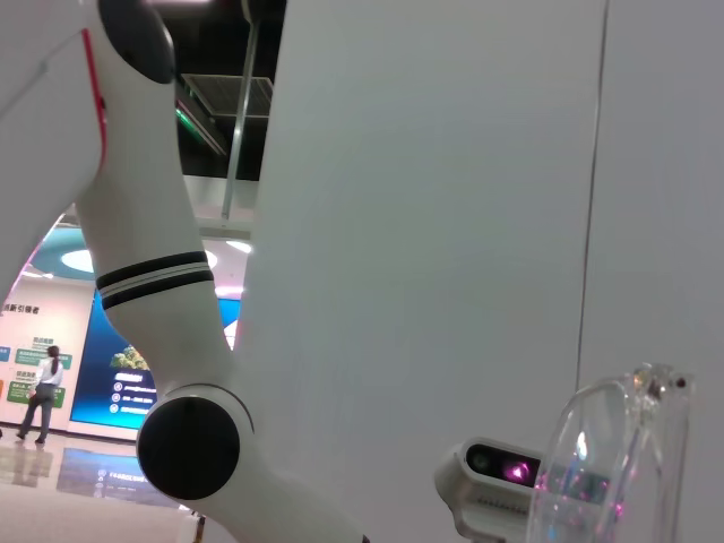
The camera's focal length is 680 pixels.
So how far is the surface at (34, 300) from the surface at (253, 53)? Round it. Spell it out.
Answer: Three hundred thirty-three centimetres
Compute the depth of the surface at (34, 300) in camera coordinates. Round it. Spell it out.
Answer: Five hundred forty-one centimetres
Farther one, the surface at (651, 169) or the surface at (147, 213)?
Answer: The surface at (651, 169)
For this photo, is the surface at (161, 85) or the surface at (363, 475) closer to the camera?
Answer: The surface at (161, 85)
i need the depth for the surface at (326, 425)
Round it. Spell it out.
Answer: Seventy-three centimetres
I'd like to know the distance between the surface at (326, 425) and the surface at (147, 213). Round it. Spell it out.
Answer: Thirty-nine centimetres
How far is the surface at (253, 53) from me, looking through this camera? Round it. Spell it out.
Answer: Three hundred thirteen centimetres
